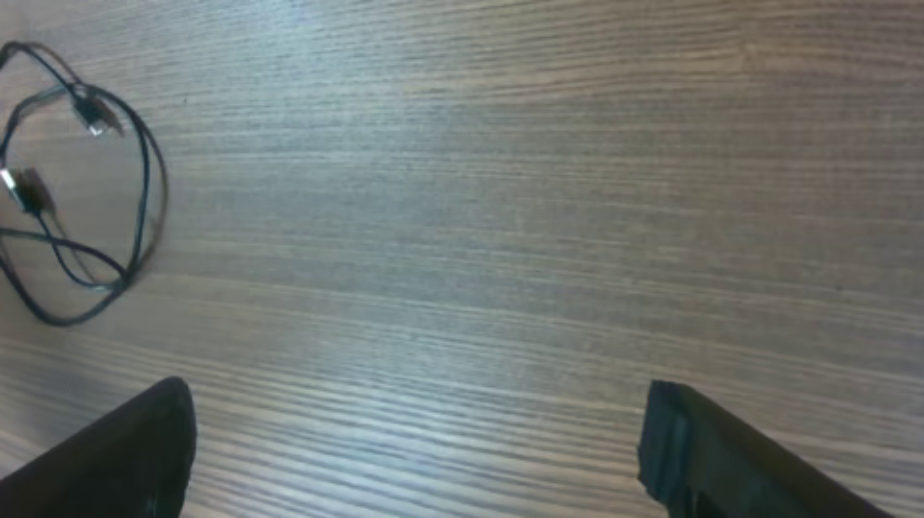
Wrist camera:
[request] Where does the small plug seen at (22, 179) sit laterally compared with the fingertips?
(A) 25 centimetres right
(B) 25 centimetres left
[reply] (B) 25 centimetres left
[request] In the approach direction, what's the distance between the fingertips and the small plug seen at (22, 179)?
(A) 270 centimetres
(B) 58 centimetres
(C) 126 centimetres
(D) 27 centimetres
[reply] (D) 27 centimetres
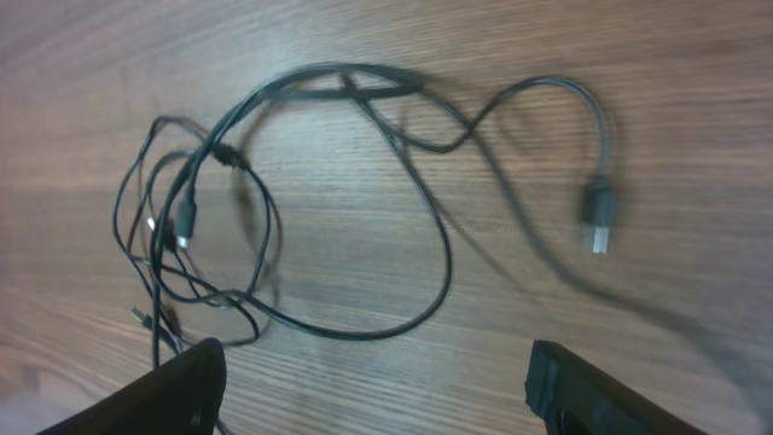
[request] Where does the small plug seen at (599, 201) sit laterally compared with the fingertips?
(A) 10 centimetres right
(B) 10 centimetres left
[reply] (A) 10 centimetres right
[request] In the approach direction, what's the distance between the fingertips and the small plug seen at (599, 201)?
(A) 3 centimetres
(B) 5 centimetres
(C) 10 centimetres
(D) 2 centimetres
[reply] (C) 10 centimetres
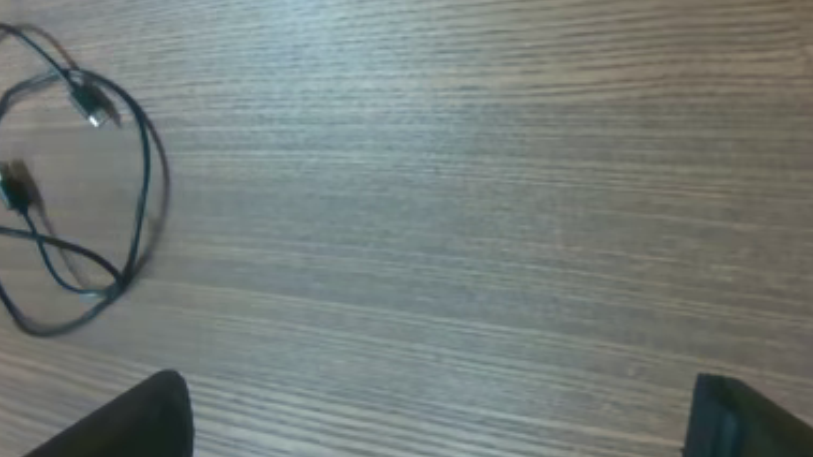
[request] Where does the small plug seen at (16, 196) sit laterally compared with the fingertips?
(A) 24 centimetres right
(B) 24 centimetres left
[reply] (B) 24 centimetres left
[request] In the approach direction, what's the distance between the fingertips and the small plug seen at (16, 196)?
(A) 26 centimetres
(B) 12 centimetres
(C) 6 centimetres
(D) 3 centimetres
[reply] (A) 26 centimetres
